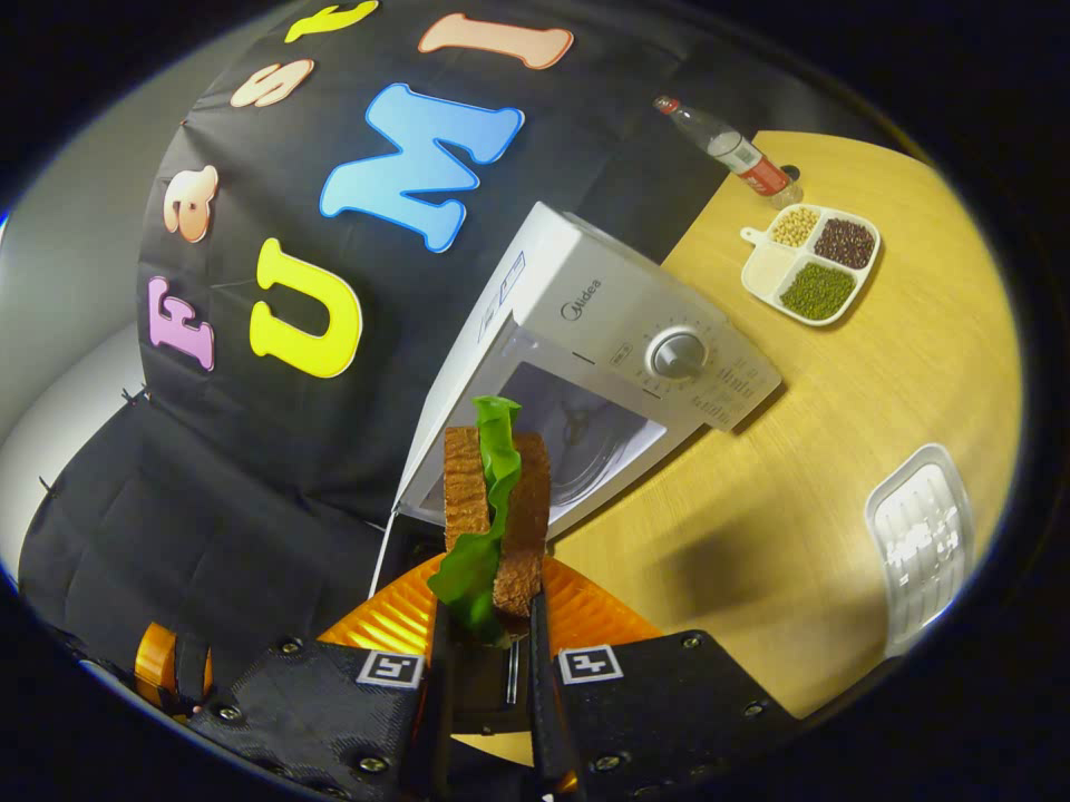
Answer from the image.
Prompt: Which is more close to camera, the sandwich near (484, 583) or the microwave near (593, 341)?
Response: the sandwich

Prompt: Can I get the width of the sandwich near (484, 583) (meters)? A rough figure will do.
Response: about 0.03 meters

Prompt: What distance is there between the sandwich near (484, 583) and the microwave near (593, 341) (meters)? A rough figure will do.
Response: about 0.19 meters

